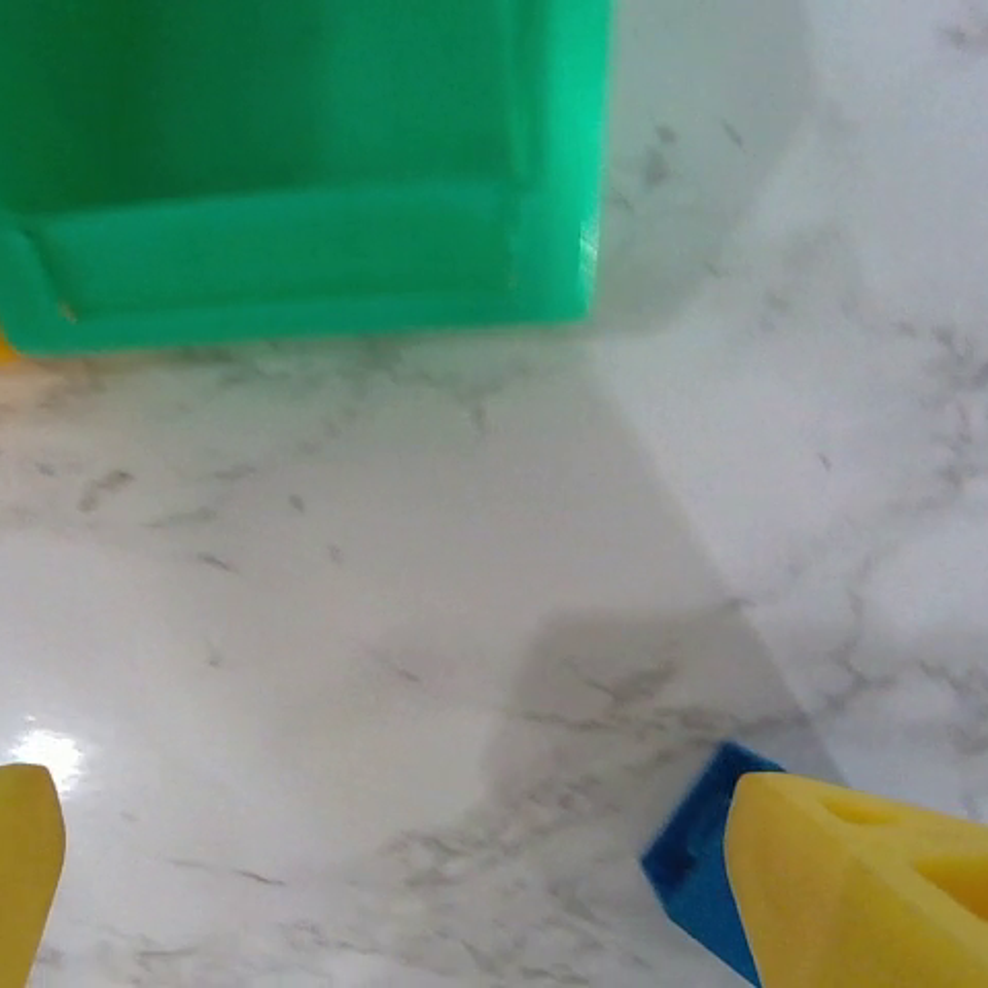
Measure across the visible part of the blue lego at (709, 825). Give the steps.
Physical size ≈ 3.6 cm
Edges: (697, 939), (718, 749)
Size in the image = sqrt((718 - 697)^2 + (939 - 749)^2) = 191 px
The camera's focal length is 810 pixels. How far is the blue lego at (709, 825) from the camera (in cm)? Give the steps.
Distance from the camera = focal length * physical size / size in the image = 810 * 3.6 / 191 = 15.3 cm
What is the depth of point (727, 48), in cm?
18.9
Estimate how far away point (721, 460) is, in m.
0.175
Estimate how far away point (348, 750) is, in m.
0.177
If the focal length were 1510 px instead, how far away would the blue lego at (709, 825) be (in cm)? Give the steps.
Distance from the camera = focal length * physical size / size in the image = 1510 * 3.6 / 191 = 28.5 cm
